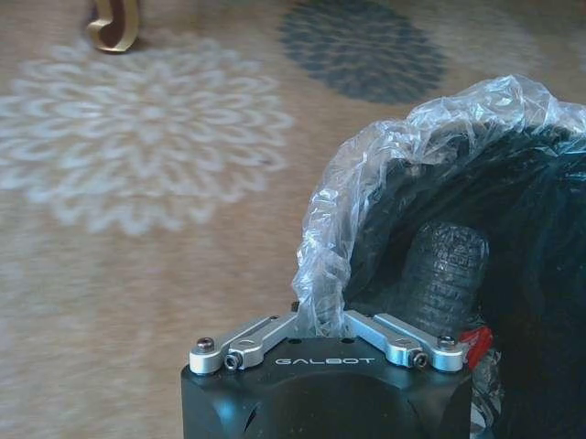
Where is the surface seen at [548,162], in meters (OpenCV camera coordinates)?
(0.146, -0.036, 0.205)

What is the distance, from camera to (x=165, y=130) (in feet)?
1.871

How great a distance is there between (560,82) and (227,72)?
0.790 metres

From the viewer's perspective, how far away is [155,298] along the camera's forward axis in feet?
1.435

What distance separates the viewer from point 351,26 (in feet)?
2.679

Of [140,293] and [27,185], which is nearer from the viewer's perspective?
[140,293]

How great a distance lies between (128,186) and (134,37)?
295 millimetres

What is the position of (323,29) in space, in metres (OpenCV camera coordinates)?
(0.064, -0.431, 0.791)

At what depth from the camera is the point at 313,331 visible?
0.164 metres

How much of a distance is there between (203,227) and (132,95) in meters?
0.279

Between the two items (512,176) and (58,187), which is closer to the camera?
(512,176)

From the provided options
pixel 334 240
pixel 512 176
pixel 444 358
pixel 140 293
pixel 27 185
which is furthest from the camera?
pixel 27 185

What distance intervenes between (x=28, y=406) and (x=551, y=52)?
1258 mm

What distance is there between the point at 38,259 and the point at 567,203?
1.731 feet

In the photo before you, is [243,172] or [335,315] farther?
[243,172]

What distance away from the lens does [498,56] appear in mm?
867

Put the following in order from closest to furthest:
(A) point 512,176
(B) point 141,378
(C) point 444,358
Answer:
(C) point 444,358
(A) point 512,176
(B) point 141,378

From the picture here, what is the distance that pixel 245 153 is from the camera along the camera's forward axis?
576mm

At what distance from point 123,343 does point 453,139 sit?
0.397 metres

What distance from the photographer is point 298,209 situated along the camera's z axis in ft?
1.776

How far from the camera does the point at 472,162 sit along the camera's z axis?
19.8 centimetres

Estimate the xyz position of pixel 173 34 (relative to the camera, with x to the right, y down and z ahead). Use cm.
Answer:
(-23.4, -36.8, 69.1)

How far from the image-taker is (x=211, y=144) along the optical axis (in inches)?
22.57
